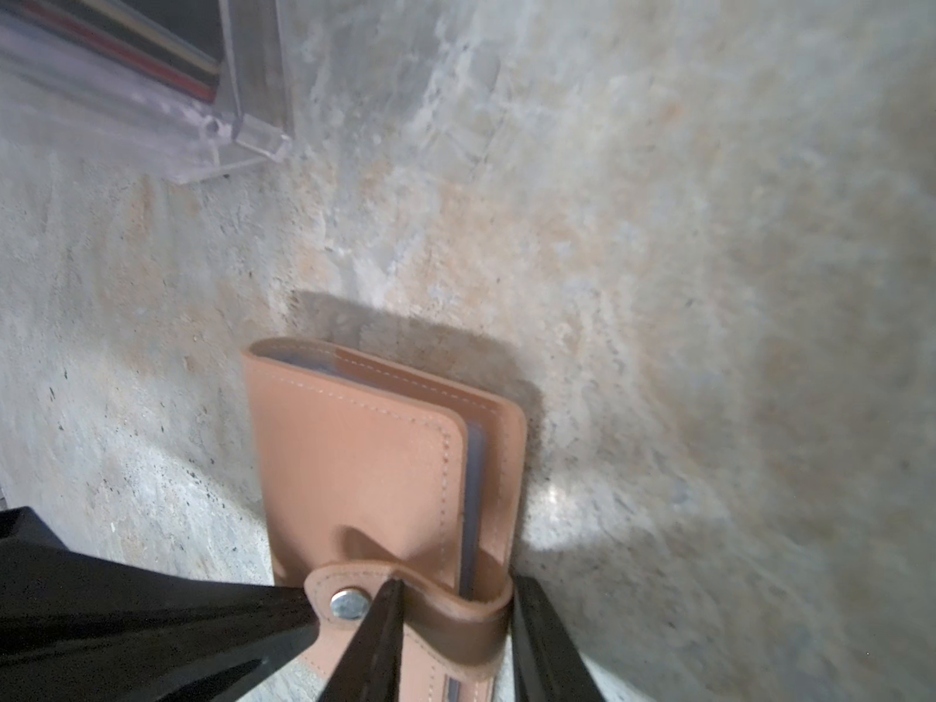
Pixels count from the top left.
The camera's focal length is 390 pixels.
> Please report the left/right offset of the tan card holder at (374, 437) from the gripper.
19mm left
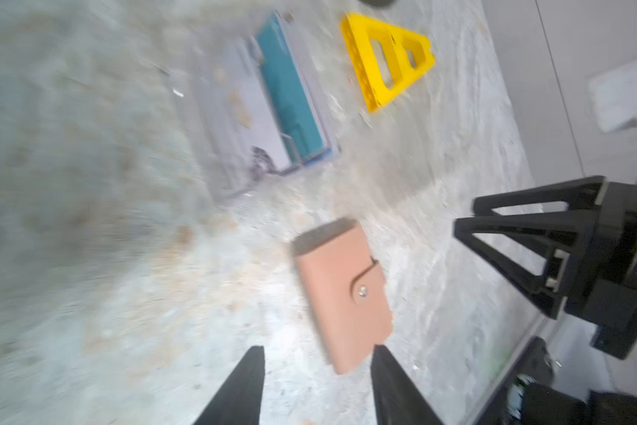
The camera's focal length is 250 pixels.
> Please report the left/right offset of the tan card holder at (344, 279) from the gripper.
26mm right
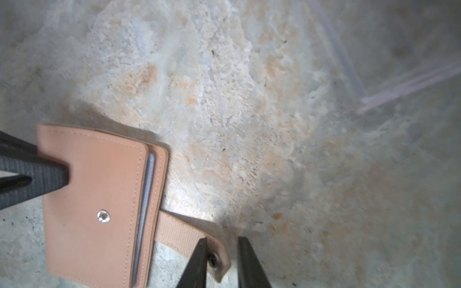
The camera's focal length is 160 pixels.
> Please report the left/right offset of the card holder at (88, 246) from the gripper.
93mm left
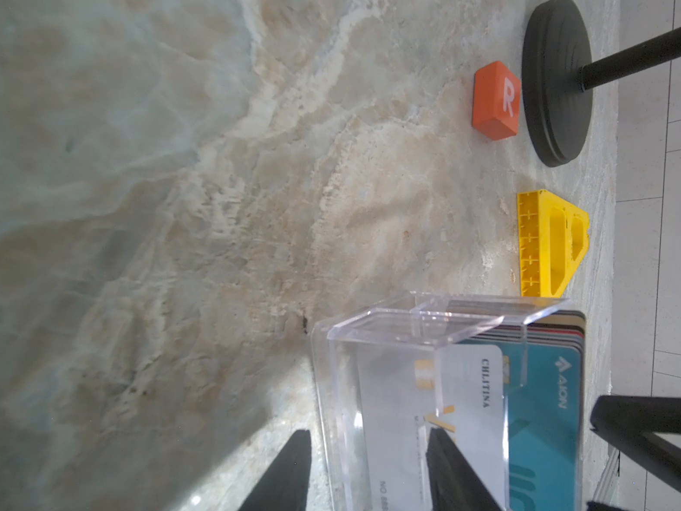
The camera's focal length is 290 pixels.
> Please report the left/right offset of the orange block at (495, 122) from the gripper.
79mm right
